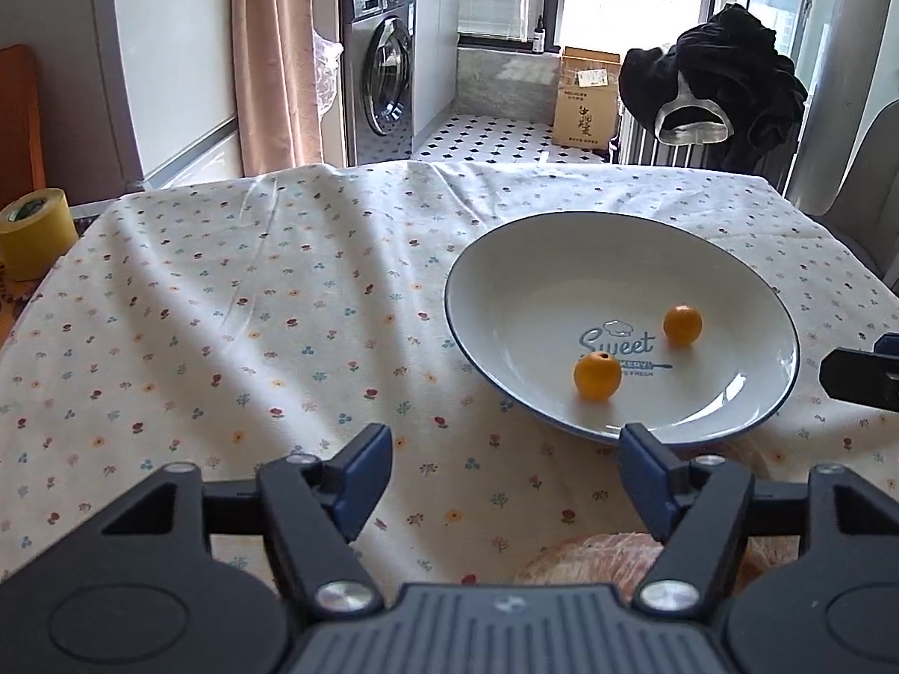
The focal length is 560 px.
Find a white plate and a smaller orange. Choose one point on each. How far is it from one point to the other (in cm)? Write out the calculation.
White plate: pixel (552, 287), depth ≈ 35.2 cm
Smaller orange: pixel (598, 372), depth ≈ 27.7 cm
Difference in the image plane ≈ 4.8 cm
Depth difference = 35.2 − 27.7 = 7.5 cm
Straight-line distance = √(difference in the image plane² + depth difference²) = √(4.8² + 7.5²) = 8.9 cm
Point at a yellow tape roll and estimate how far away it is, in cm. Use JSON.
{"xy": [34, 231], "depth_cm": 32.4}
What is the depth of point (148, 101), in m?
0.763
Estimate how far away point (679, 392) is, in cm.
29.5
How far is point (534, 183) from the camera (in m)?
0.501
